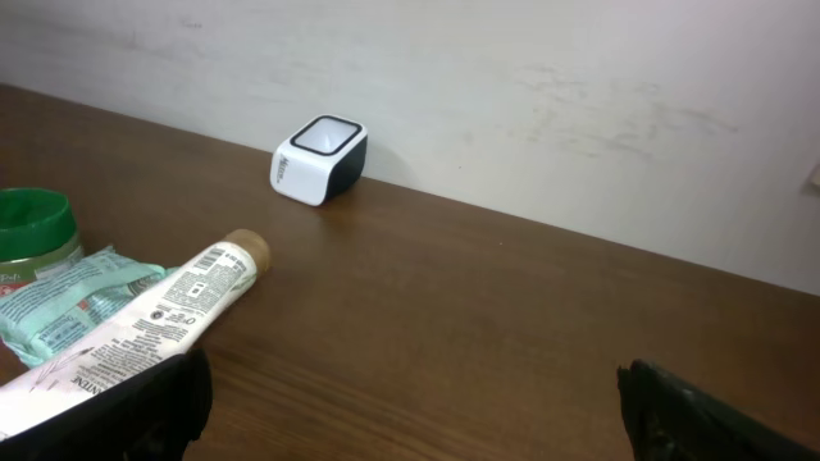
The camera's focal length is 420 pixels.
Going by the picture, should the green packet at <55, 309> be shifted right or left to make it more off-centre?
left

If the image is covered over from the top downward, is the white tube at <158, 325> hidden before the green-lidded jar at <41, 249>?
no

